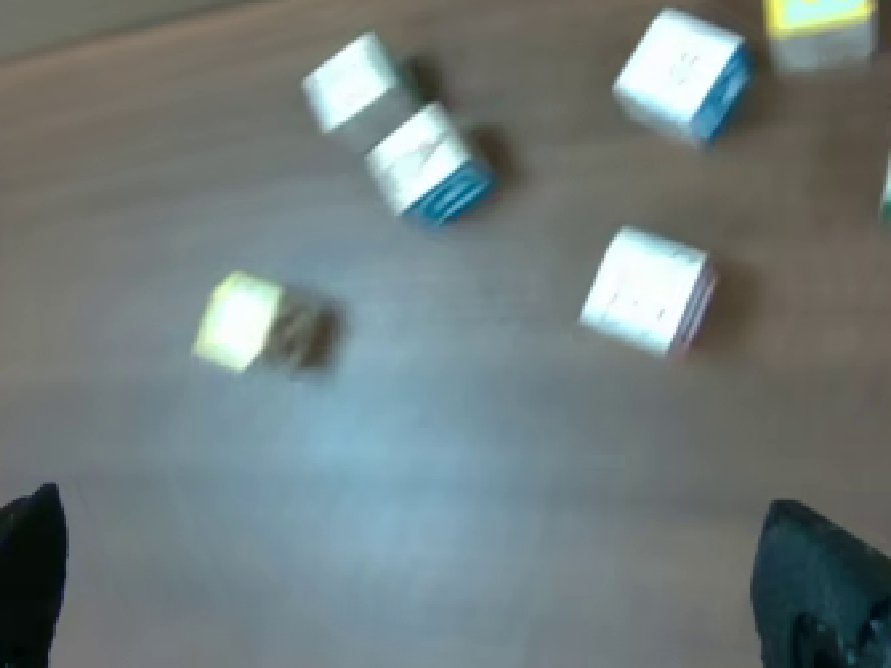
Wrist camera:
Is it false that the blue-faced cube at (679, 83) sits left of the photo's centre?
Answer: Yes.
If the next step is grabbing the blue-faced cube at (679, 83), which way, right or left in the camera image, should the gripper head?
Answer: Right.
